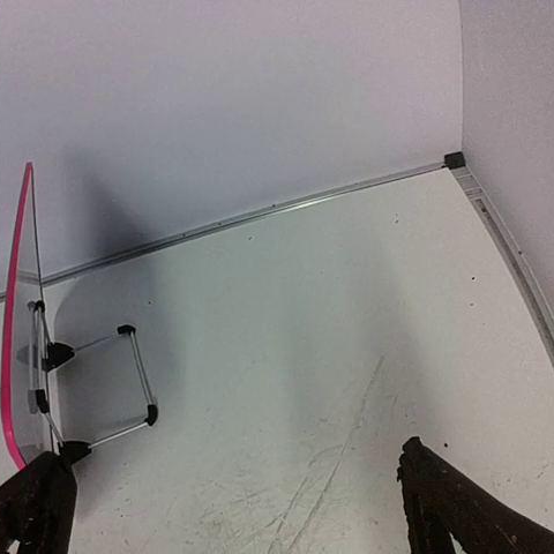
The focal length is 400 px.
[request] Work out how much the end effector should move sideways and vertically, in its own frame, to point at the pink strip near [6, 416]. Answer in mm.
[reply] Left by 139 mm / down by 78 mm
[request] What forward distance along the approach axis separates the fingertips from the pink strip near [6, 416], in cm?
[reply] 8.4 cm
